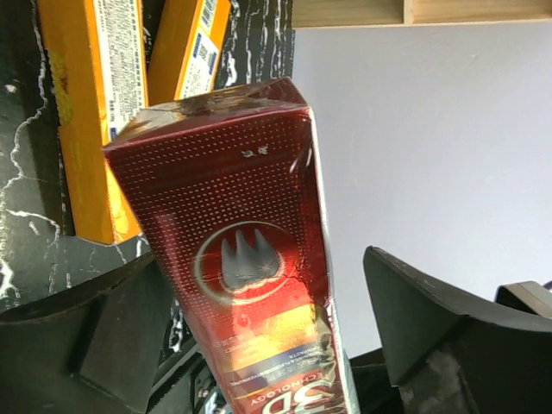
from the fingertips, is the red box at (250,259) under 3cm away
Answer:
no
